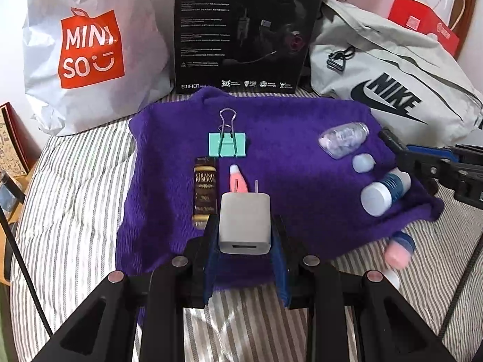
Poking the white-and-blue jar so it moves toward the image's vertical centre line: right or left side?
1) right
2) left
1) right
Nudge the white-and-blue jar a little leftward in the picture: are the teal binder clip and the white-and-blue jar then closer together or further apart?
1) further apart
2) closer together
2) closer together
